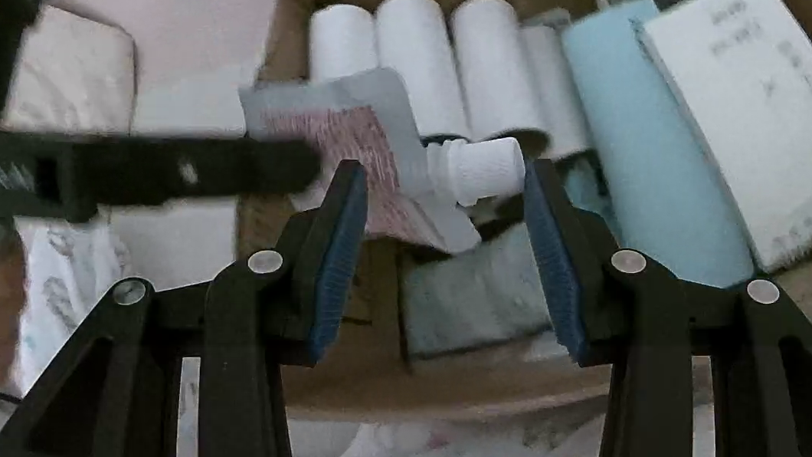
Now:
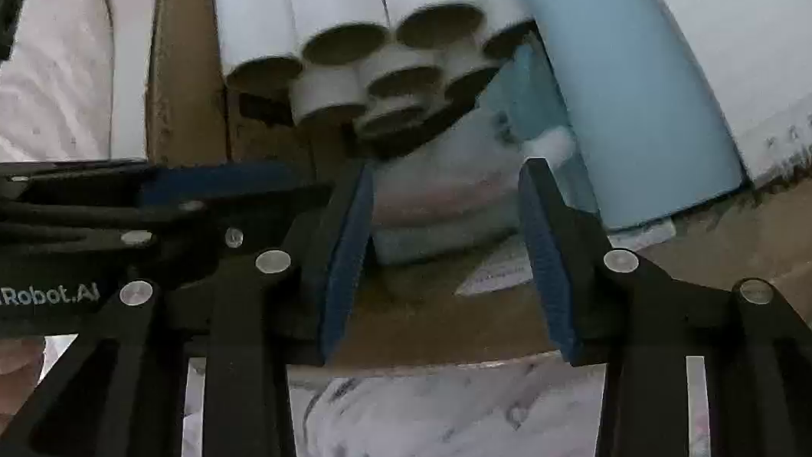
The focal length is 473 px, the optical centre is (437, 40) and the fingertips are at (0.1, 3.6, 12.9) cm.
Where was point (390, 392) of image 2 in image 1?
out of view
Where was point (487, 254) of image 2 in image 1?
[521, 346]
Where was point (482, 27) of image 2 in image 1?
[548, 151]
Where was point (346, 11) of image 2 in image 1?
[436, 123]
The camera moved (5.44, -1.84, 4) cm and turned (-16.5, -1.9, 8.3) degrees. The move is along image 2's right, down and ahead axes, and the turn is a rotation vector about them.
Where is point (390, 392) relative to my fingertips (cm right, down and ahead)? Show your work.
Match in image 1: out of view, so can't triangulate
Depth ≈ 23.5 cm
Right of the camera ≈ -3.0 cm
Down from the camera ≈ 22.1 cm
Offset = (right, down, depth) − fingertips = (-3.0, 22.1, 23.5) − (0.1, 3.6, 12.9) = (-3.1, 18.5, 10.6) cm
Between the fingers? no
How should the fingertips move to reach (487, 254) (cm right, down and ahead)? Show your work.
Match in image 1: (521, 346)
Lens distortion: too large to triangulate
Depth ≈ 19.6 cm
Right of the camera ≈ 2.3 cm
Down from the camera ≈ 9.6 cm
Offset = (right, down, depth) − fingertips = (2.3, 9.6, 19.6) − (0.1, 3.6, 12.9) = (2.2, 6.0, 6.7) cm
Between the fingers? no
